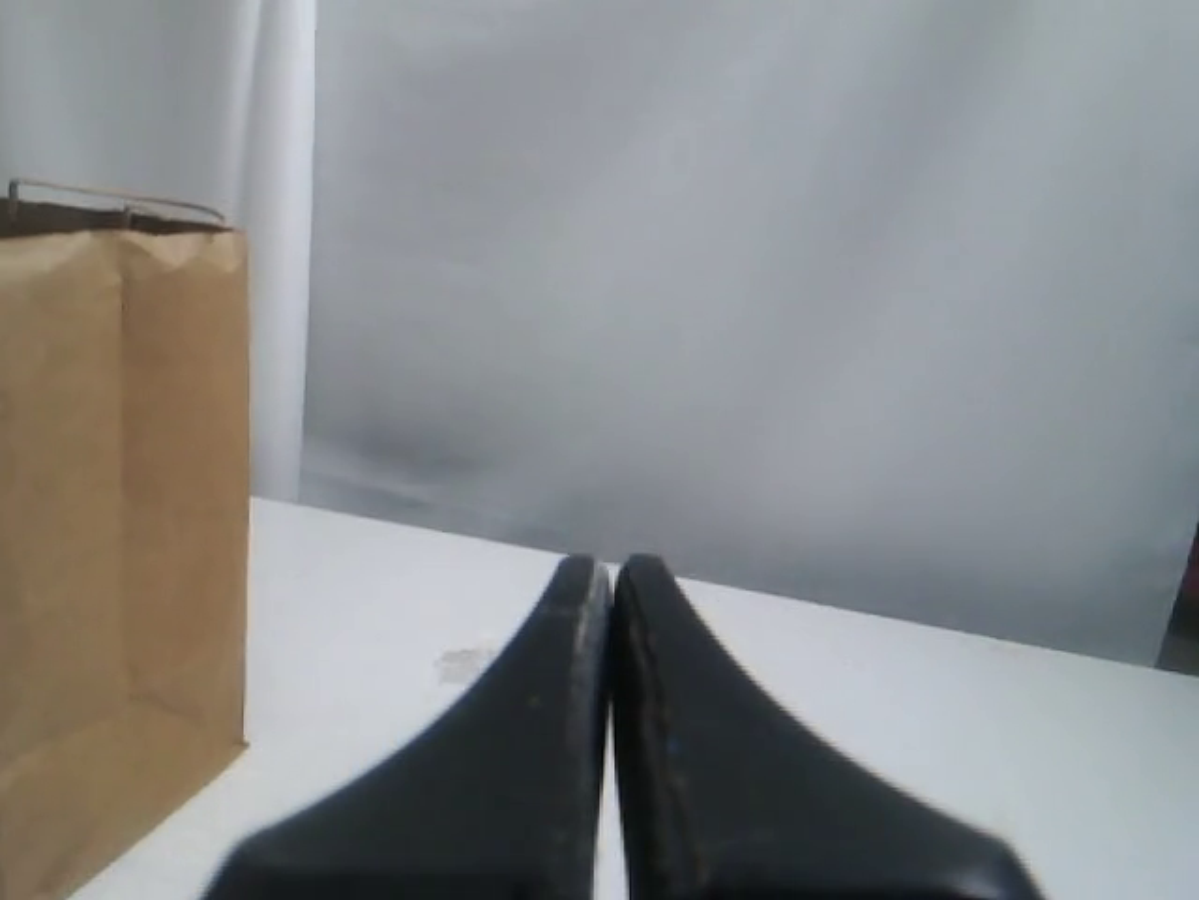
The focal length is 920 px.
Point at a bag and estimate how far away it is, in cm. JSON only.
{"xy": [122, 300], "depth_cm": 35.3}
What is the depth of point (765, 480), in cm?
82.3
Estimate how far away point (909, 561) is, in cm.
79.8
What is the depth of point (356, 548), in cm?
74.3
